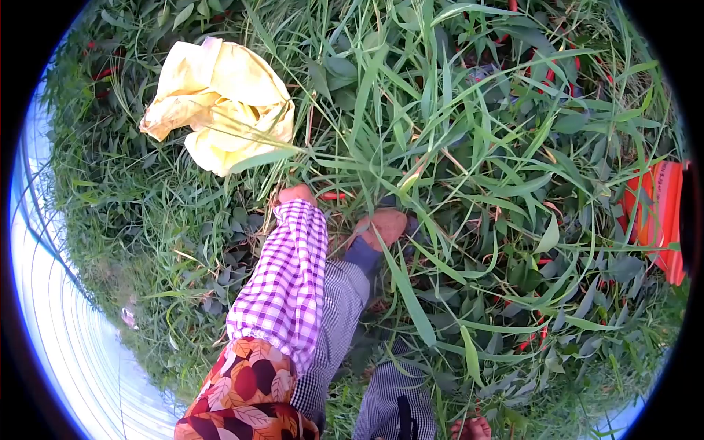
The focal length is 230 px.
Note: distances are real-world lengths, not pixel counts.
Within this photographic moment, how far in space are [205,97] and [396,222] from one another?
455 millimetres

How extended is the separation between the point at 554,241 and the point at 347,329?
41.4 cm

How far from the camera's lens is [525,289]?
0.856 feet

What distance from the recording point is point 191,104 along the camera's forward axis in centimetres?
29.3

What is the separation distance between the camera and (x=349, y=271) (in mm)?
456

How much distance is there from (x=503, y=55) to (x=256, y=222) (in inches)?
31.29

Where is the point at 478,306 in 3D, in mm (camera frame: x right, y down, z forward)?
(205, 143, 311)

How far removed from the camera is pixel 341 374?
22.60 inches

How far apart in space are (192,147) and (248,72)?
220 millimetres

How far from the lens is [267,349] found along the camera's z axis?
16.6 centimetres

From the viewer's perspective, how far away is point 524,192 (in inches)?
8.54

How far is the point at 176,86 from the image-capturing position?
25.2cm

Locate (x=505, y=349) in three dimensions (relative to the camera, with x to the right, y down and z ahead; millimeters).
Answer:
(380, 326, 400)

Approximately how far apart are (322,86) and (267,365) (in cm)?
37.4

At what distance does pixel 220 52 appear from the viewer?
0.771 ft

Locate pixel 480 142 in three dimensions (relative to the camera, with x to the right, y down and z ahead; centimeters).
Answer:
(16.7, -10.3, 25.1)

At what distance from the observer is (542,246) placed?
22.2 cm
